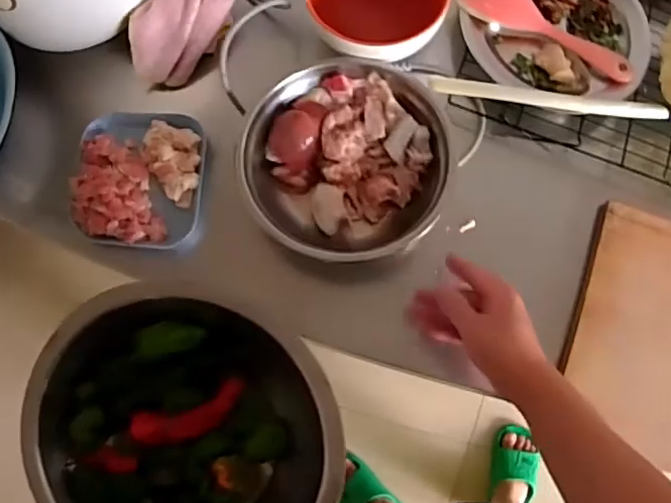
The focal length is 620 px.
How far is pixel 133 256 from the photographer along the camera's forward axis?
63.1 cm

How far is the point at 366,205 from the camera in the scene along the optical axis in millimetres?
608

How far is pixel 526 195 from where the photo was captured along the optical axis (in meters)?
0.724

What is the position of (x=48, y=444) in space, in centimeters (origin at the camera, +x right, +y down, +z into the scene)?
(-25.5, 18.0, 49.7)

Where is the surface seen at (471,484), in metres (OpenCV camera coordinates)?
(0.281, 0.504, 1.240)

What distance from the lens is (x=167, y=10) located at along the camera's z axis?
611mm

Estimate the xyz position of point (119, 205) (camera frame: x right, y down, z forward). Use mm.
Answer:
(-218, -42, 601)

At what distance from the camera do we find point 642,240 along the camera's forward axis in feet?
1.951

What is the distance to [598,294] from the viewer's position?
596mm

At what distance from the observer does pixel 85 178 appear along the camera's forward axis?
61.1 cm

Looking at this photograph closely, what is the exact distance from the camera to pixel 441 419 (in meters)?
1.339

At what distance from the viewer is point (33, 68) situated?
68.4cm
